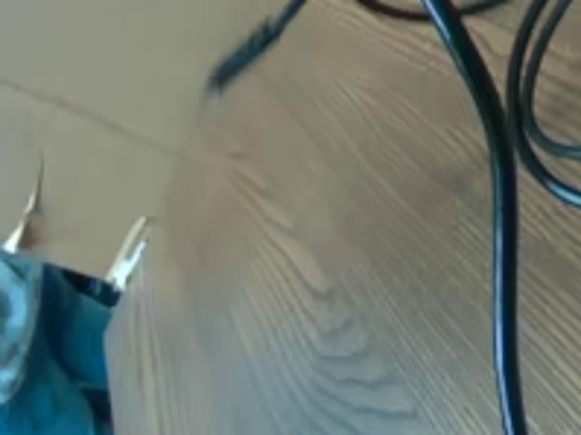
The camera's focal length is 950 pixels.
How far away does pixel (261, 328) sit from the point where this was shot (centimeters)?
It's roughly 60.1 centimeters from the lens.
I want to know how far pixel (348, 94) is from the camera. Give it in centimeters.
Around 60.0 centimeters.
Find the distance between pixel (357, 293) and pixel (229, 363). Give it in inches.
~6.7 inches
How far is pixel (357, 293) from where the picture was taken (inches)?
I'd estimate 19.2 inches.
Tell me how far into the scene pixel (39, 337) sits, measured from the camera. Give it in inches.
The depth is 72.8 inches.
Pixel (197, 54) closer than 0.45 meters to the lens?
no
